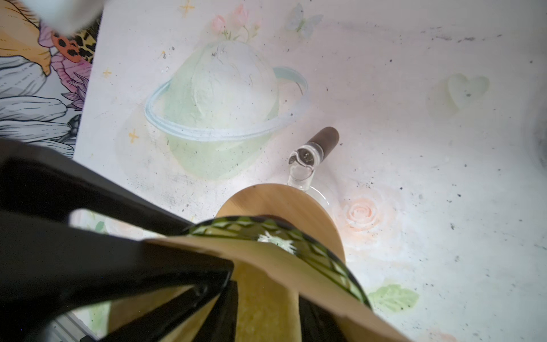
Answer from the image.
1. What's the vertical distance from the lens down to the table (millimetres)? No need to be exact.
249 mm
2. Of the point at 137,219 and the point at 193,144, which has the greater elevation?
The point at 137,219
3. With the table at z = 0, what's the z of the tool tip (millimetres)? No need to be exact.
159 mm
